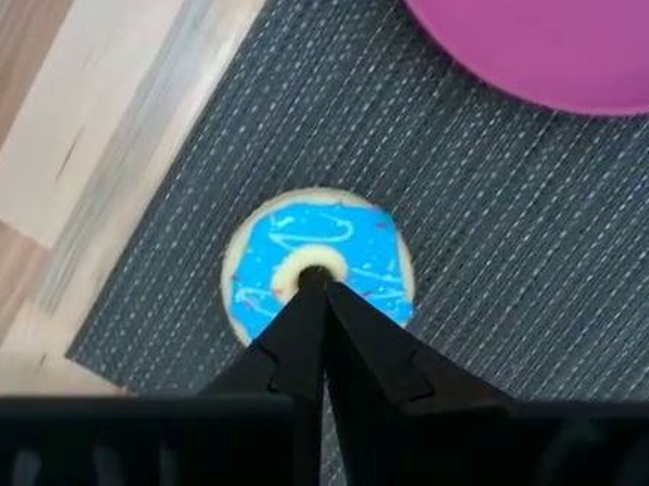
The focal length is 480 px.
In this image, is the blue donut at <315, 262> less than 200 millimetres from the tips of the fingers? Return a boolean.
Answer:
True
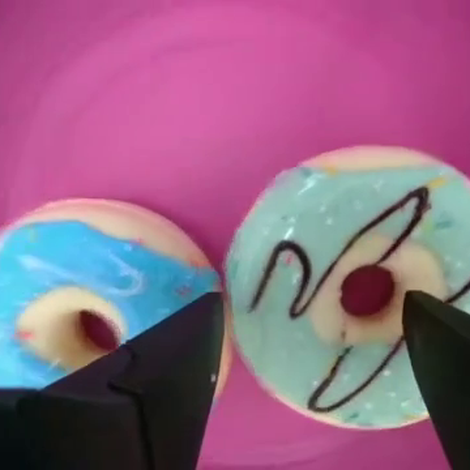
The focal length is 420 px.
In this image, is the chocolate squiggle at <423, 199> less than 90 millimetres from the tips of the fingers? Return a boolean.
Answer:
True
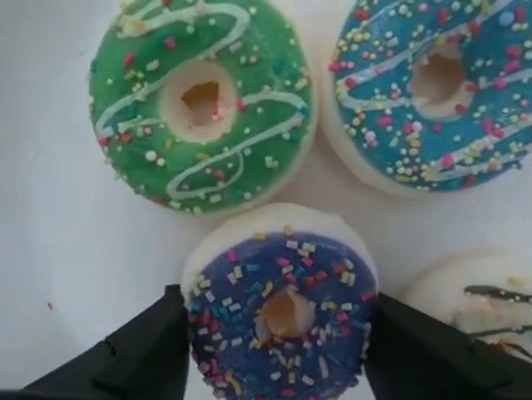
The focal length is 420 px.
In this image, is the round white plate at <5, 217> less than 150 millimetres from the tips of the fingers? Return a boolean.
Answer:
True
